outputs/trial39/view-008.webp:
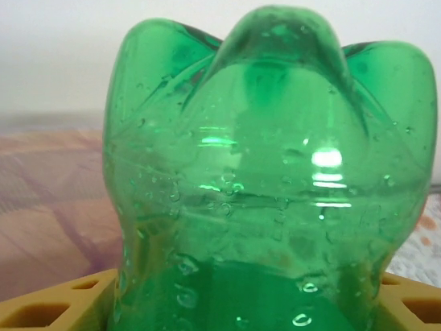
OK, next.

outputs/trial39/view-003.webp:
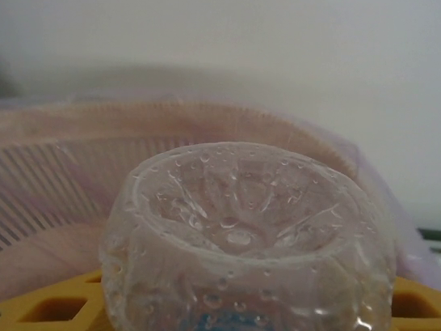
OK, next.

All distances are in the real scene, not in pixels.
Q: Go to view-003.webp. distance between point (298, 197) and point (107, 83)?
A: Straight-line distance, point (298, 197) to point (107, 83): 0.288 m.
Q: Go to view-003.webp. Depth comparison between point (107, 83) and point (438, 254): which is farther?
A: When point (107, 83) and point (438, 254) are compared by camera distance, the farther is point (438, 254).
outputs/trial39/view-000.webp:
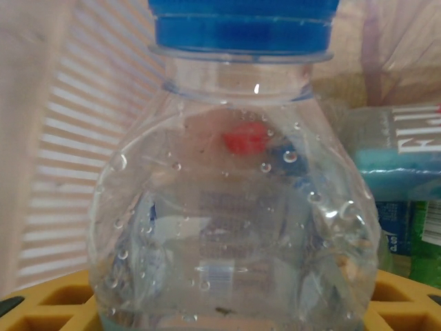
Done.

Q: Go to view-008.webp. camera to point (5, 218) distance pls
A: From where the picture was taken, point (5, 218) is about 0.362 m away.
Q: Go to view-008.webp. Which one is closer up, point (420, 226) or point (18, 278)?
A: Of point (420, 226) and point (18, 278), the one in front from the camera's view is point (18, 278).
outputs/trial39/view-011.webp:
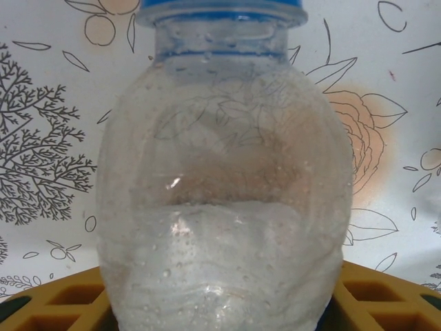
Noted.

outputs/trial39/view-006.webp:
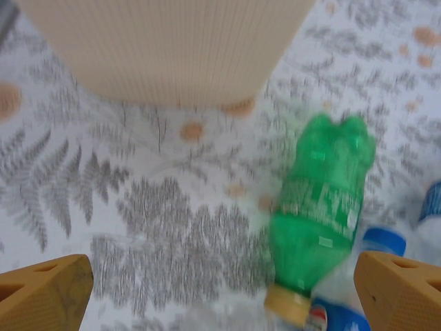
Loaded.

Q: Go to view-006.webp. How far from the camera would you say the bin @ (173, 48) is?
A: In camera coordinates, the bin @ (173, 48) has a depth of 0.175 m.
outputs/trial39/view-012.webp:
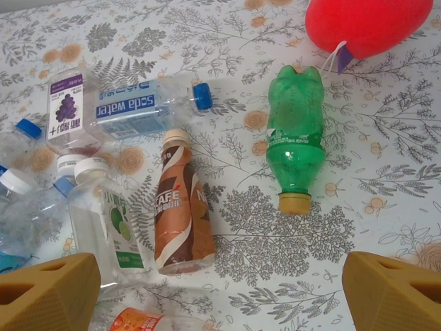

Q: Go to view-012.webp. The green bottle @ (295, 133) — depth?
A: Judging by eye, the green bottle @ (295, 133) is 0.274 m from the camera.
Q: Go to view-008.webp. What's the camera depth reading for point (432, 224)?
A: The range from the camera to point (432, 224) is 0.674 m.
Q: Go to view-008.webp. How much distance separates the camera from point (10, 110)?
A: Point (10, 110) lies at roughly 0.473 m from the camera.
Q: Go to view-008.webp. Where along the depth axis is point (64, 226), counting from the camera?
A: The distance from the camera to point (64, 226) comes out to 0.402 m.
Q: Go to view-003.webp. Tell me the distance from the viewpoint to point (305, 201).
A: Point (305, 201) sits 0.090 m from the camera.
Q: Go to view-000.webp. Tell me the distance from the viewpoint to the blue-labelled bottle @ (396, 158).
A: The range from the camera to the blue-labelled bottle @ (396, 158) is 0.150 m.
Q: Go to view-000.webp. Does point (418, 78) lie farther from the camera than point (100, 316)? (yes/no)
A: Yes.
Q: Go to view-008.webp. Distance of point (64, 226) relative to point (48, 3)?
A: Between point (48, 3) and point (64, 226), the distance is 0.270 m.
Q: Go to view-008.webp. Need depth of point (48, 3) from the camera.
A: Looking through the camera, point (48, 3) is about 0.377 m away.
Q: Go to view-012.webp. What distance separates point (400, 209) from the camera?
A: Measured from the camera, point (400, 209) is 0.285 m away.
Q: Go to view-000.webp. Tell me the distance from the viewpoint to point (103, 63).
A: Seen from the camera, point (103, 63) lies at a depth of 0.104 m.
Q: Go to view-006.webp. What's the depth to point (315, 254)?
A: The camera sees point (315, 254) at a depth of 0.181 m.
